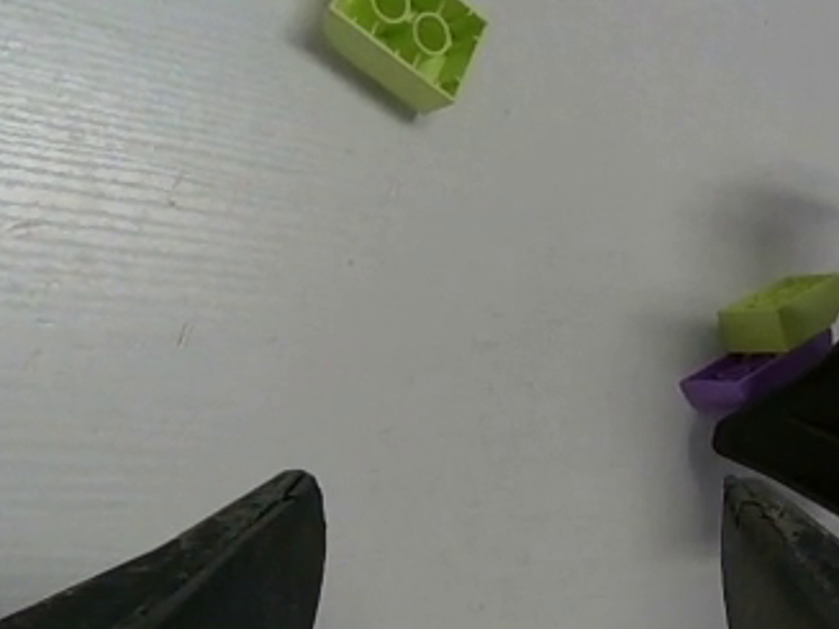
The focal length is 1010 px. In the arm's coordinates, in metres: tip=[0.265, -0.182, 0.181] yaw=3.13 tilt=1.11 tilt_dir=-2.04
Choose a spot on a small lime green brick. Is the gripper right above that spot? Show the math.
Small lime green brick: pixel (396, 21)
Where the gripper would land: (132, 464)
Gap right in the picture ≈ 0.065 m
Gap up in the picture ≈ 0.133 m
Picture right, in the arm's axes = (cos(yaw), sin(yaw)) = (cos(3.13), sin(3.13)) = (-1.000, 0.012)
Picture up, in the arm's axes = (-sin(yaw), cos(yaw)) = (-0.012, -1.000)
Move = gap right × picture right + gap up × picture up = 0.065 × (-1.000, 0.012) + 0.133 × (-0.012, -1.000) = (-0.067, -0.132) m
Target = tip + move = (0.265, -0.182) + (-0.067, -0.132) = (0.198, -0.314) m
Length of the move = √((-0.067)² + (-0.132)²) = 0.148 m
Lined up (within 0.02 m)? 0.148 ≥ 0.02, so no
